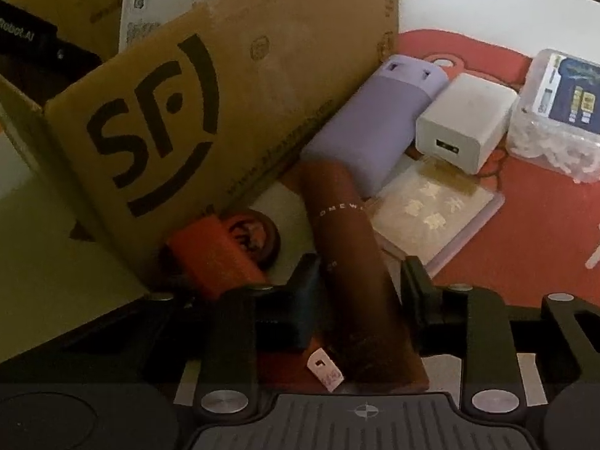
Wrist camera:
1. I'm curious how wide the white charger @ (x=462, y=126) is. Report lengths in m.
That'd be about 0.038 metres.
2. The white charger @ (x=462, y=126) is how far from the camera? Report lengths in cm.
Approximately 21.2 centimetres.
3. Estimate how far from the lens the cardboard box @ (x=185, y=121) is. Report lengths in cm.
It's about 15.2 centimetres away.
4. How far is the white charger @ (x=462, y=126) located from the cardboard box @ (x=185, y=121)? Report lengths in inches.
Straight line: 4.9 inches.
